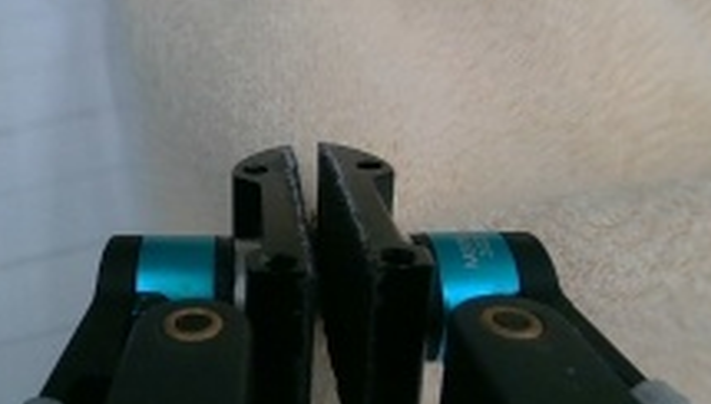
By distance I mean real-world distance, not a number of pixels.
(1) How distant is point (x=362, y=309) from point (x=41, y=233)? Roughly is fine.
Solution: About 11 cm.
(2) Say the depth of point (x=362, y=389). Roughly is fine.
Solution: About 8 cm.
(3) By how much does the camera's distance to point (x=190, y=210) exceed its distance to point (x=289, y=329)? Roughly is fine.
Solution: About 8 cm.
